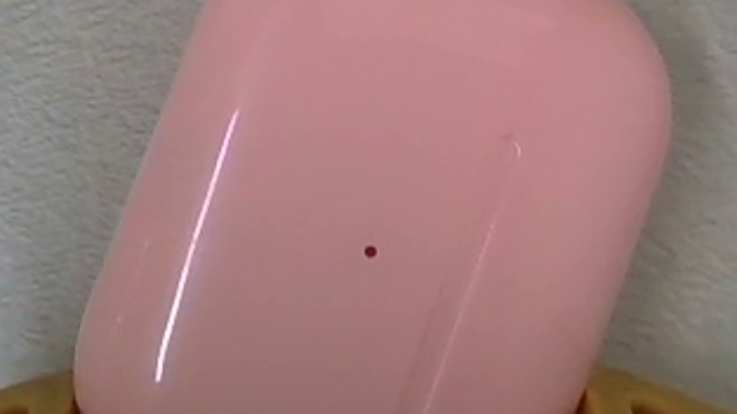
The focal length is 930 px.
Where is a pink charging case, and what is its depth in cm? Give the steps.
Location: (354, 299)
Edges: (143, 164), (601, 337)
Size in the image = sqrt((601 - 143)**2 + (337 - 164)**2) = 490 px
True size ~ 4.3 cm
Distance = focal length * true size / size in the image = 930 * 4.3 / 490 = 8.2 cm
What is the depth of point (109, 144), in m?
0.099
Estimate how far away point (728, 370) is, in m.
0.096
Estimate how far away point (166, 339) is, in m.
0.077
